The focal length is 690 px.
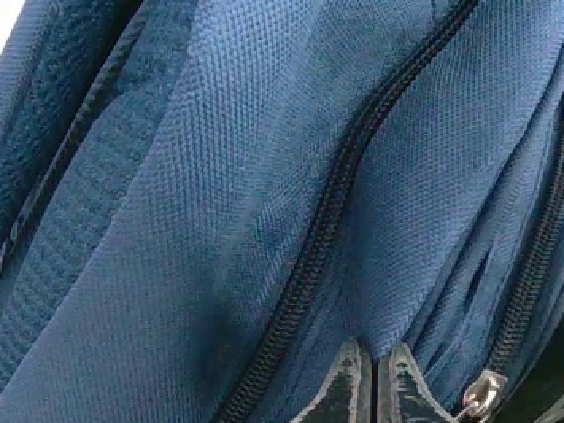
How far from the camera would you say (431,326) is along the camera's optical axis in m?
0.148

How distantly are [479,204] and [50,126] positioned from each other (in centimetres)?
8.6

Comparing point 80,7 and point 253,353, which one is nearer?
point 80,7

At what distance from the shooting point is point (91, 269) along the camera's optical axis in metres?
0.127

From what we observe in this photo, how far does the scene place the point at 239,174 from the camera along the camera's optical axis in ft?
0.400

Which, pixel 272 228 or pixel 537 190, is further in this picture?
pixel 537 190

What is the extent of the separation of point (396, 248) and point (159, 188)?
49mm

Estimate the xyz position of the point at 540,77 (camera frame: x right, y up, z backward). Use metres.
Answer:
(0.052, 0.027, -0.135)

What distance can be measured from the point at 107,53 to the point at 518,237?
9.7cm

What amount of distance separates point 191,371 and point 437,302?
54mm

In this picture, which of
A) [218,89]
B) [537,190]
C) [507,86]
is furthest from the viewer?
[537,190]

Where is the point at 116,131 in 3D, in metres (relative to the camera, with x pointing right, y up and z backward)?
(-0.029, 0.014, -0.129)

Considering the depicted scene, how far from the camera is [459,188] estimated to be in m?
0.135

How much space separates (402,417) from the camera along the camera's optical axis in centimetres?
9.4

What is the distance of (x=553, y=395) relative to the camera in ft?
0.493

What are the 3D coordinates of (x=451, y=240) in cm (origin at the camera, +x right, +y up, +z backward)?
(3.5, -0.6, -13.7)

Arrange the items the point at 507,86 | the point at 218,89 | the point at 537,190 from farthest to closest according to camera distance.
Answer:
the point at 537,190
the point at 507,86
the point at 218,89

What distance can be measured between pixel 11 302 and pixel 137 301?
4.1 centimetres

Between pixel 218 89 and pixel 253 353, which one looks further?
pixel 253 353

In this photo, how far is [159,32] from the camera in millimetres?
116

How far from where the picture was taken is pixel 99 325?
13.3 cm

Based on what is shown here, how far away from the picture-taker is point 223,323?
0.142 m
